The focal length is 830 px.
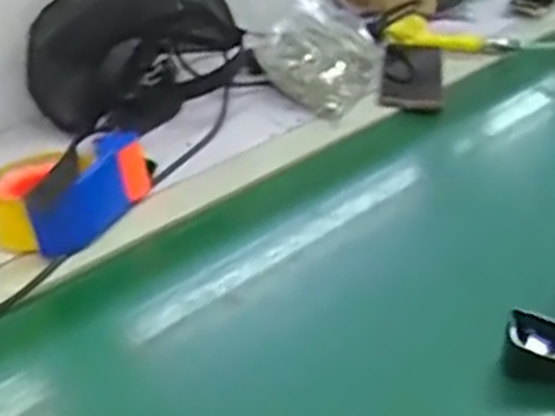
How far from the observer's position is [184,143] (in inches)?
37.56

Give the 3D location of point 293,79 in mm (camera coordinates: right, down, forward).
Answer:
(20, -155, 1001)

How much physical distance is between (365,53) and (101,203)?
399 millimetres

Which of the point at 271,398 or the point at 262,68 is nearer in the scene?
the point at 271,398

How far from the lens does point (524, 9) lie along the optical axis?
4.090 feet

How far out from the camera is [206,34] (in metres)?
0.99

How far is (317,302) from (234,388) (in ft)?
0.44

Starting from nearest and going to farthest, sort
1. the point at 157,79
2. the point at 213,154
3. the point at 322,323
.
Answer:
the point at 322,323 < the point at 213,154 < the point at 157,79

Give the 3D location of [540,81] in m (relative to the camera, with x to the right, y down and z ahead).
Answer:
(0.369, -0.178, 1.165)

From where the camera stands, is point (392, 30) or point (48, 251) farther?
point (392, 30)

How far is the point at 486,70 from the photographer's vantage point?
115.3 centimetres

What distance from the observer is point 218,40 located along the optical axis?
3.215ft

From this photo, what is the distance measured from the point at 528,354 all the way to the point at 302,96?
467 mm

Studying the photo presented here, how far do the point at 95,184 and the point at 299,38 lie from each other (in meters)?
0.36

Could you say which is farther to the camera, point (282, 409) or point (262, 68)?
point (262, 68)

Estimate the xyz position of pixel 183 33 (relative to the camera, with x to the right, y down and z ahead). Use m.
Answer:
(-0.114, -0.212, 1.001)

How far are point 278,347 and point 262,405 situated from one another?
0.07m

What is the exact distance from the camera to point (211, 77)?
1039mm

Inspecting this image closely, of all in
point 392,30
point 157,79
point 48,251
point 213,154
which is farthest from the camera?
point 392,30

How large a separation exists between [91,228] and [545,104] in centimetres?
71.8

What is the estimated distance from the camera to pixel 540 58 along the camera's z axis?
1.13 metres

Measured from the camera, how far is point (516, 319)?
654mm

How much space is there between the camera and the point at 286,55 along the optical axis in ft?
3.40
